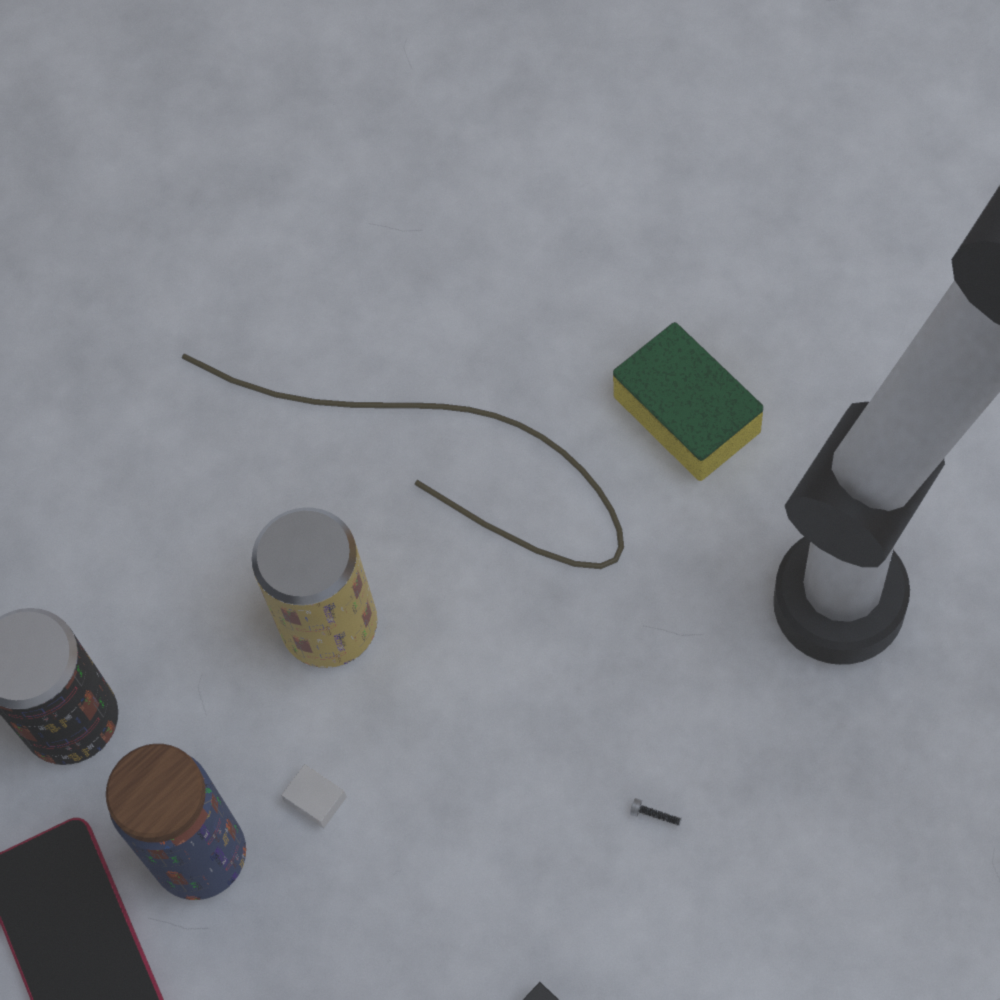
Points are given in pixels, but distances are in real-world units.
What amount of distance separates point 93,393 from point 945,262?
0.614 meters

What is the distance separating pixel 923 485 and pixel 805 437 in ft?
0.806

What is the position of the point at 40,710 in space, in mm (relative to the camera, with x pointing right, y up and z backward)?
(-282, -129, -1324)

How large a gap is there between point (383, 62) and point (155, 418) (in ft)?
1.102

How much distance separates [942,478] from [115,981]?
638mm

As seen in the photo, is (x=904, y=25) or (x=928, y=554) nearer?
(x=928, y=554)

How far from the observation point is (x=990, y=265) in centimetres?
92.8

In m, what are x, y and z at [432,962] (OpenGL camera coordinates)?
(-0.042, -0.290, -1.354)

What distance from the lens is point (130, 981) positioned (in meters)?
1.353

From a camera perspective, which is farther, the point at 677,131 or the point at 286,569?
the point at 677,131

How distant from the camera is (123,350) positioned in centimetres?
155.1

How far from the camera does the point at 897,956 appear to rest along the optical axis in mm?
1337

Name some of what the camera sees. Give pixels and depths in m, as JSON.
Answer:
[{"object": "sponge", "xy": [687, 401], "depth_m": 1.462}]

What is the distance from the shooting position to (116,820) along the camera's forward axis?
125.4cm

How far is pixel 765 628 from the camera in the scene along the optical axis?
4.699 ft

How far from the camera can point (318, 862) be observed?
1385mm

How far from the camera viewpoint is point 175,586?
57.94 inches

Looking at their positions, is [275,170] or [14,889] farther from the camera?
[275,170]
